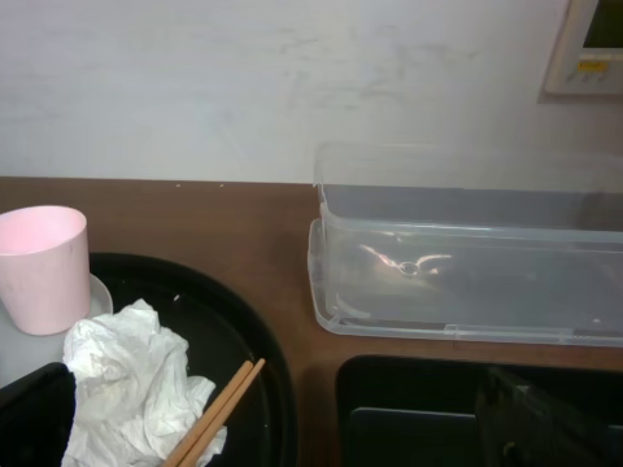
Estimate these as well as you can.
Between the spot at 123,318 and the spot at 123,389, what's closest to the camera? The spot at 123,389
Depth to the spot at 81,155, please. Roughly 591 mm
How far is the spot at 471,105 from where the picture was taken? Roughly 588 mm
